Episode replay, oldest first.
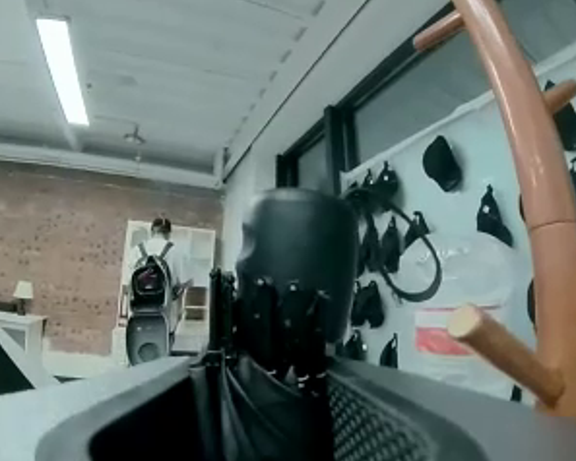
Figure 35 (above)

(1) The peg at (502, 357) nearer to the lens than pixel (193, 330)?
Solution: yes
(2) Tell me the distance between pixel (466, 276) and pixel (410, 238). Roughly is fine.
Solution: 0.9 m
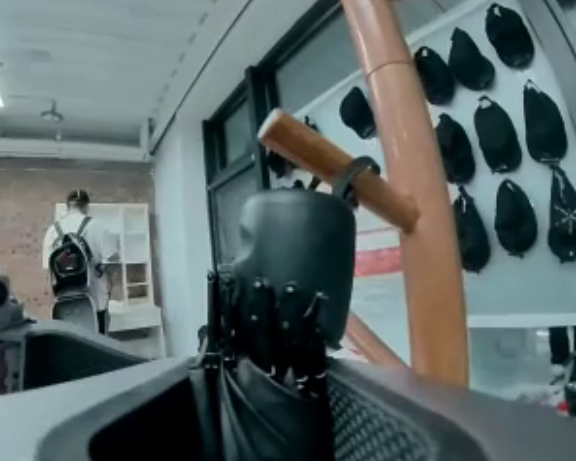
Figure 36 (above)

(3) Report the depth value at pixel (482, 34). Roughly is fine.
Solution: 0.9 m
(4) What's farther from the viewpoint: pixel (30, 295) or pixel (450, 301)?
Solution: pixel (30, 295)
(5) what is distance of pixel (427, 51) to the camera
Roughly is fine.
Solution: 1.0 m
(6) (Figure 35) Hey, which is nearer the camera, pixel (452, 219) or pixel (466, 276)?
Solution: pixel (466, 276)
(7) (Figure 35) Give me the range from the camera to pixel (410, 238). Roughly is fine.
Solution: 1.4 m
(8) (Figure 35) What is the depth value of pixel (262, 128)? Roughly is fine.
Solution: 2.5 m
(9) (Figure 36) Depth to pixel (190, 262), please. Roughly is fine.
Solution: 2.5 m
